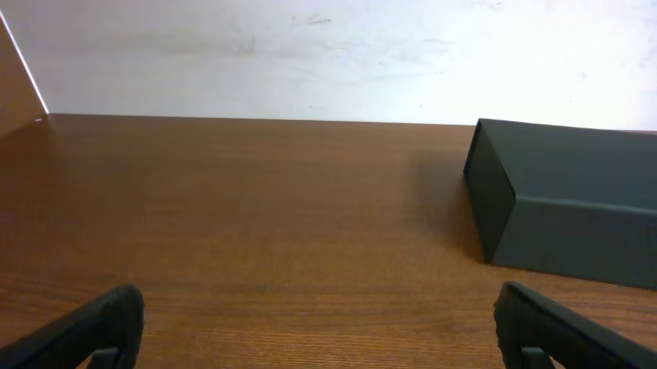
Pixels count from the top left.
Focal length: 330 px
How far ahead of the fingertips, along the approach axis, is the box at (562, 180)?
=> Around 198 mm
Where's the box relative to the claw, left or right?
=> Right
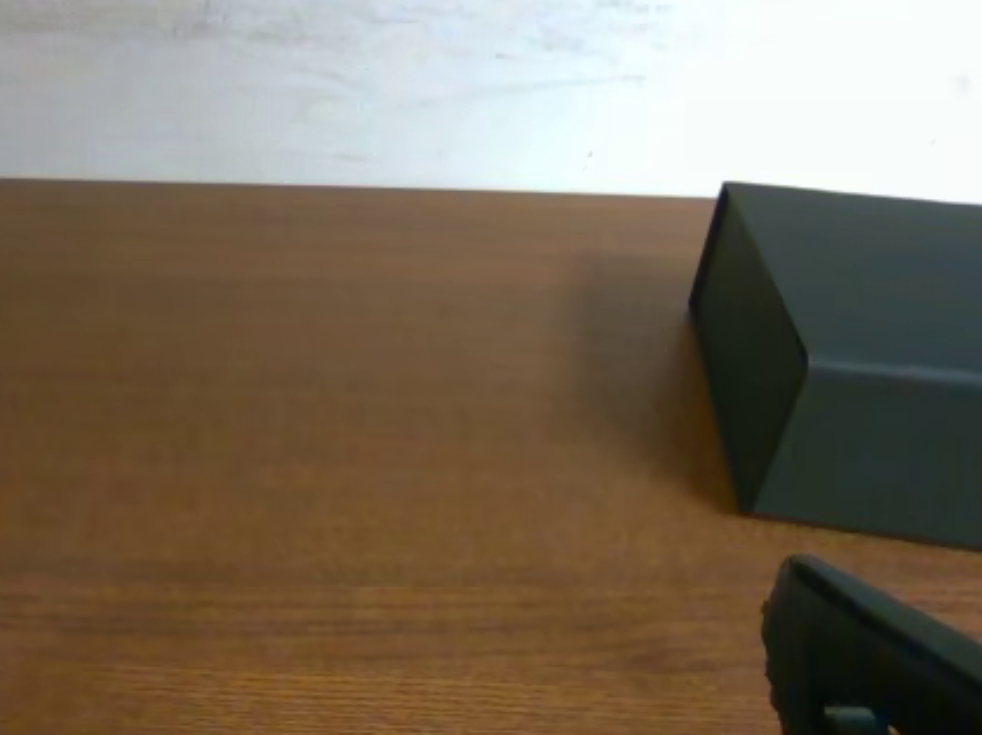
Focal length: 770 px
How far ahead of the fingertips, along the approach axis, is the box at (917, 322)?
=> Around 200 mm
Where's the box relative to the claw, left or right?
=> Right
